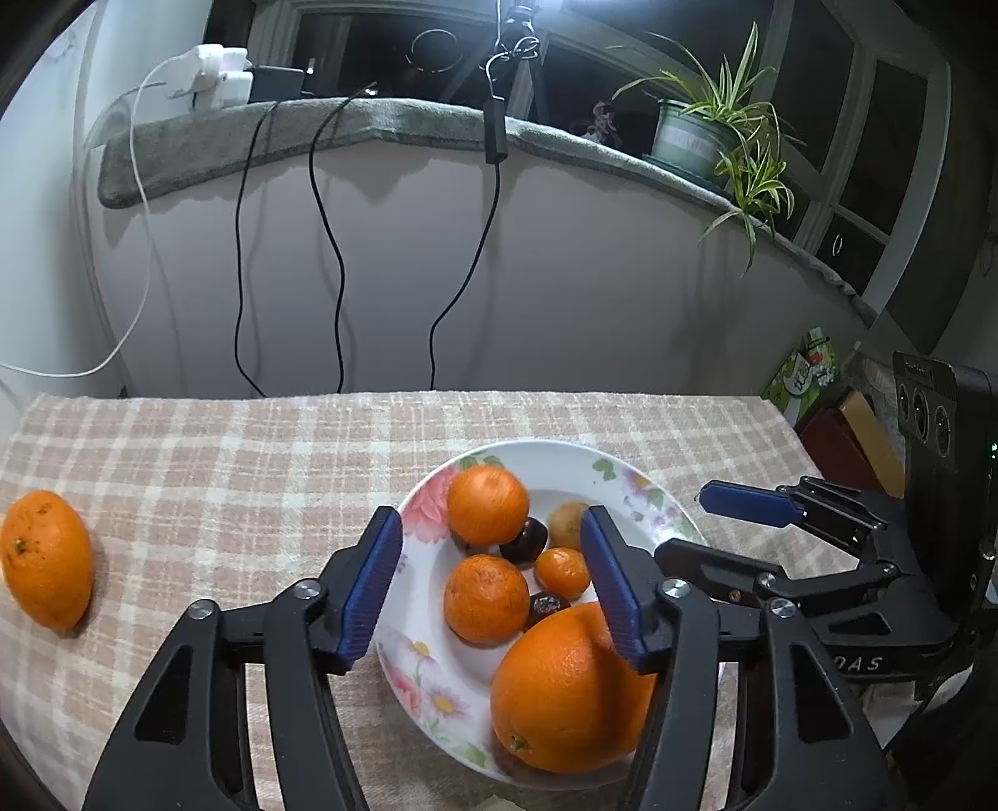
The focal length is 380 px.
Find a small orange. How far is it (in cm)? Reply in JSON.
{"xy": [486, 500], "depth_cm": 15.8}
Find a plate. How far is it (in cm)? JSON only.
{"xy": [438, 677], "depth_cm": 12.3}
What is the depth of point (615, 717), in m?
0.081
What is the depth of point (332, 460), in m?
0.212
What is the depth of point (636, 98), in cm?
77.9
